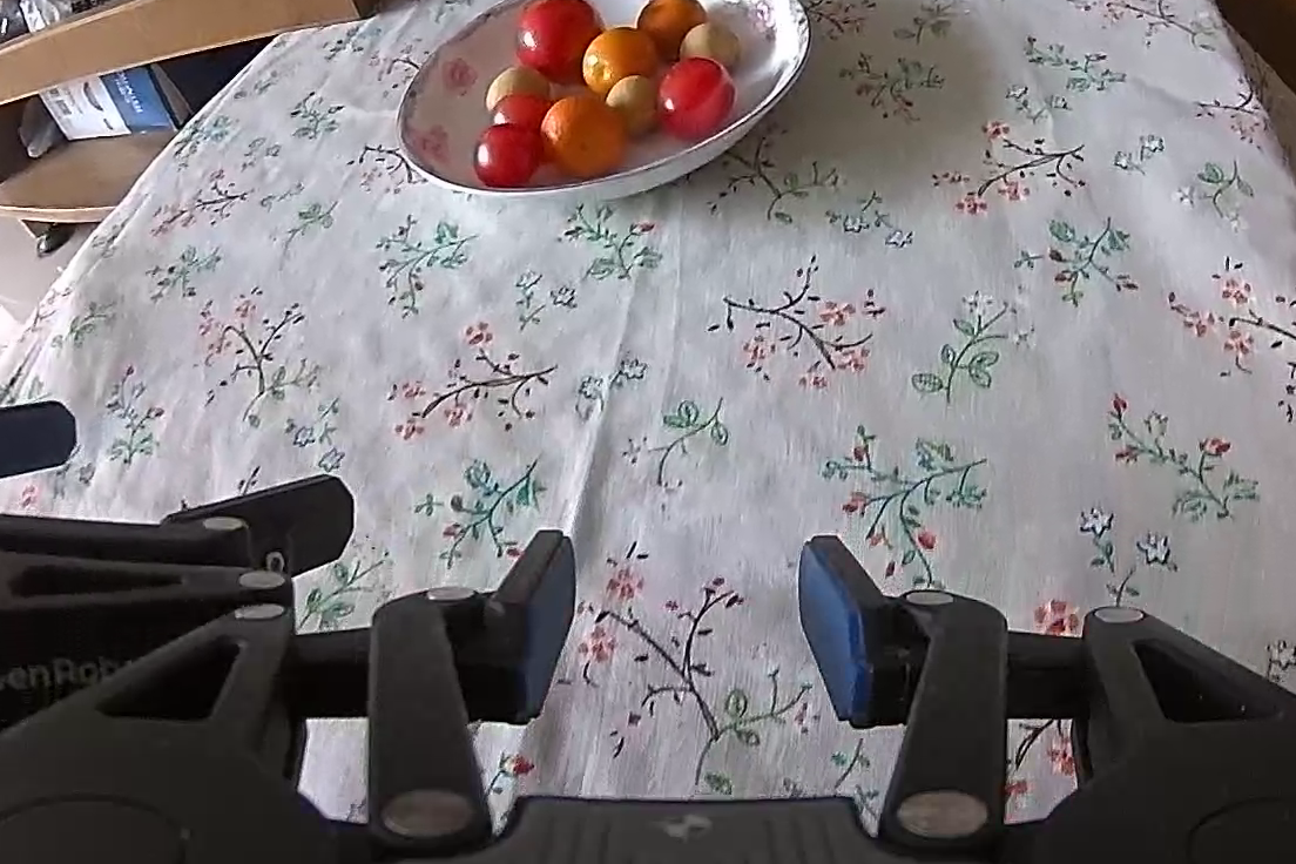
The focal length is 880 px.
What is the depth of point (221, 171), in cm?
42.6
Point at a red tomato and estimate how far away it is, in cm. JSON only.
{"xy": [699, 89], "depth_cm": 34.0}
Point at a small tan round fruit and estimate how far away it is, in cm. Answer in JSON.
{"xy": [633, 100], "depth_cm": 35.2}
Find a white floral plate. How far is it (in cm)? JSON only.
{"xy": [444, 106], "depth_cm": 38.8}
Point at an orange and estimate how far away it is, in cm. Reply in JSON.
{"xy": [581, 132], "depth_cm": 33.3}
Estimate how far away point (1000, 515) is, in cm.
23.1
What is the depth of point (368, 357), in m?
0.324
